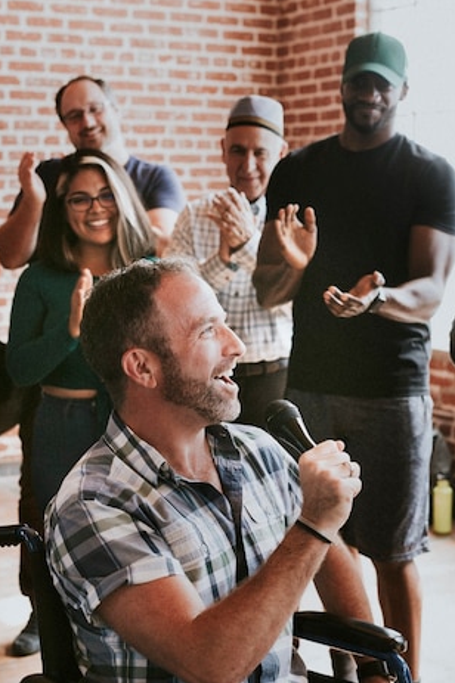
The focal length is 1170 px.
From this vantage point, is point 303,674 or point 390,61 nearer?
point 303,674

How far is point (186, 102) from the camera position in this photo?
241 inches

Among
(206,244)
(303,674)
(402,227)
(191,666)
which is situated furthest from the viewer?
(206,244)

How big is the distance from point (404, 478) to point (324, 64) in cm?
347

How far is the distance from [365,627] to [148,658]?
0.42 meters

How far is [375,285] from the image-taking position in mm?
2744

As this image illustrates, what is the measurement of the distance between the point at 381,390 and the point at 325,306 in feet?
0.92

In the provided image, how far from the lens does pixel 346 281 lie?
302 centimetres

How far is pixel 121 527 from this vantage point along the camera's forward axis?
1.64 meters

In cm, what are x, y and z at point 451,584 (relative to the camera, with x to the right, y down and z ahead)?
(82, 89, 424)

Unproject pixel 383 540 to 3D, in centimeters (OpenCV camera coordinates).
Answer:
(39, 50, 290)

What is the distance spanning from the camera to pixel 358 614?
6.56 ft

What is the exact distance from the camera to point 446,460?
16.7 feet

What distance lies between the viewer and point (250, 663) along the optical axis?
1.56 m

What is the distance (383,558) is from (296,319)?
2.21 ft

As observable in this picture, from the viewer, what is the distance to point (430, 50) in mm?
5363

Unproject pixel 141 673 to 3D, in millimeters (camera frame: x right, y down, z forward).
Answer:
(-122, 469, 1647)

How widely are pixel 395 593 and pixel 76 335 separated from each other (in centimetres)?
104

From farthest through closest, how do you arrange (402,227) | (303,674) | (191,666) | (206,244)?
(206,244) → (402,227) → (303,674) → (191,666)

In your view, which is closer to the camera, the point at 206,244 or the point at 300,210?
the point at 300,210

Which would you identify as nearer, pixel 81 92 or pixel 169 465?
pixel 169 465

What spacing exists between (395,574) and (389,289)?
72 cm

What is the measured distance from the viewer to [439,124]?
5.34m
